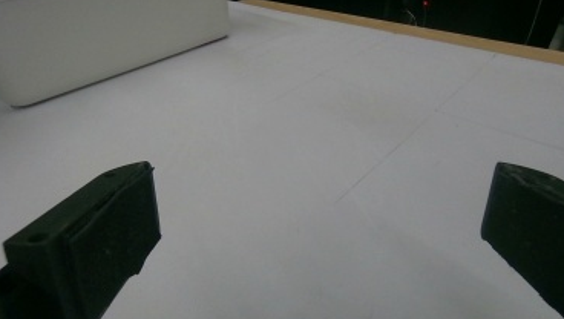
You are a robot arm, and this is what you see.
* **Euclidean distance the bin @ (108,32) to the spot at (351,200):** 12 in.
* **Euclidean distance the spot at (310,163) to the spot at (204,28):** 10 in.
* **Euclidean distance the spot at (362,253) to the spot at (121,9):** 13 in.
* **Euclidean distance the spot at (388,36) to the spot at (411,184):** 11 in.
